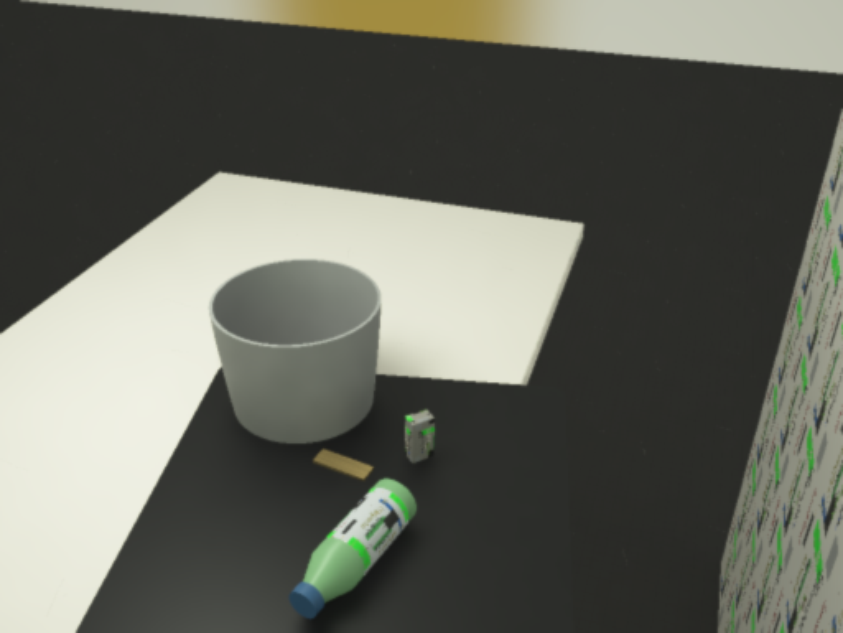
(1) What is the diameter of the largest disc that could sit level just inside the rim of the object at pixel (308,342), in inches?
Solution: 7 inches
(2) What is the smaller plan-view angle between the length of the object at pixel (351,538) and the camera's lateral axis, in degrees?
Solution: 59°
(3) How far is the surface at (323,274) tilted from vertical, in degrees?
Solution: 3°
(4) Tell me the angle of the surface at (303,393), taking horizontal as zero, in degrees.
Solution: 85°
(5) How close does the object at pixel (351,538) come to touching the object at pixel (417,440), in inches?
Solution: 3 inches
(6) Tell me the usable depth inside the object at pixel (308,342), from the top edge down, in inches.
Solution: 5 inches
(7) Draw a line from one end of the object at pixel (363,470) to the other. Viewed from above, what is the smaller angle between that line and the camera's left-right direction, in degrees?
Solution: 27°
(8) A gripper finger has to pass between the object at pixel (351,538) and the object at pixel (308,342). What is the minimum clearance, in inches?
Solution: 5 inches
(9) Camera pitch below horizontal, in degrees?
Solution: 32°
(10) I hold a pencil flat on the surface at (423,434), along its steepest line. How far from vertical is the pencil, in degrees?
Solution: 0°
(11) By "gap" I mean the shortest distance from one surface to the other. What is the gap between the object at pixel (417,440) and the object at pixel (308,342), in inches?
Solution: 3 inches
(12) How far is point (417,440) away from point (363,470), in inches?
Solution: 3 inches
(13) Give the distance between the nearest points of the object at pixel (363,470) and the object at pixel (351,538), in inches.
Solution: 2 inches
